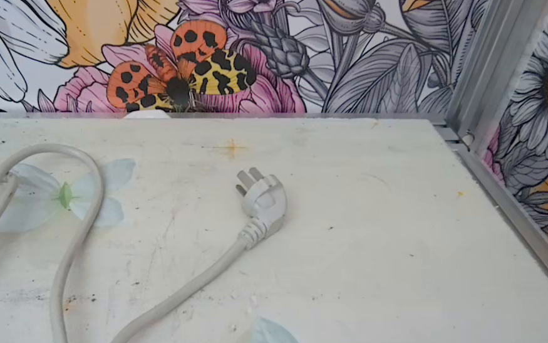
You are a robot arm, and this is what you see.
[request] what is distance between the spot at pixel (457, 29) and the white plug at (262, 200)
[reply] Roughly 29.5 cm in a straight line.
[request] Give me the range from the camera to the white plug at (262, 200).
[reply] That's 28.9 cm.
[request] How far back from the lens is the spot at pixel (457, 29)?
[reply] Around 46.3 cm.
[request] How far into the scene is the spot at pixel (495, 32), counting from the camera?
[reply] 44.1 cm or so.
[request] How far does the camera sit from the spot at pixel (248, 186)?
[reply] Its depth is about 30.0 cm.
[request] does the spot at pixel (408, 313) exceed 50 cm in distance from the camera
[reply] Nope.
